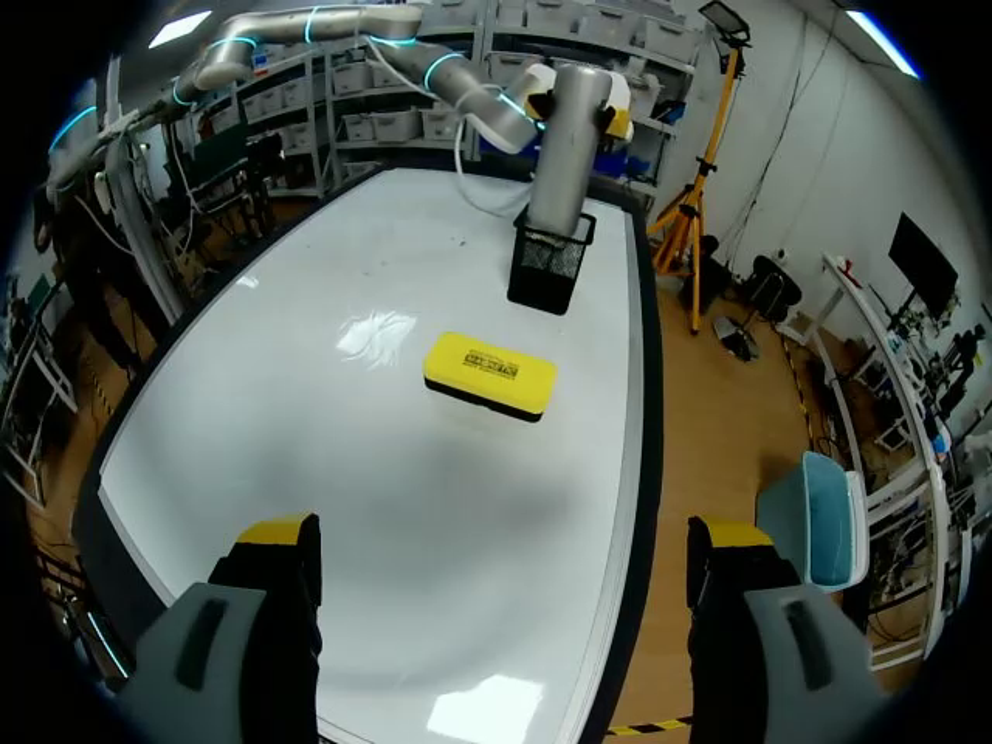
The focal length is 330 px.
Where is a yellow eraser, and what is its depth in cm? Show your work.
Position in the image: (507, 380)
Edges: (427, 356), (550, 394)
Size in pixels = √((550 − 427)² + (394 − 356)²) = 129 px
Actual size ≈ 11.0 cm
Distance = focal length × actual size ÷ size in pixels = 330 × 11.0 ÷ 129 = 28.1 cm
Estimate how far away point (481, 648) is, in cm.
16.4
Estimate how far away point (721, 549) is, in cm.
6.1
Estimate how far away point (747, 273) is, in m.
2.069
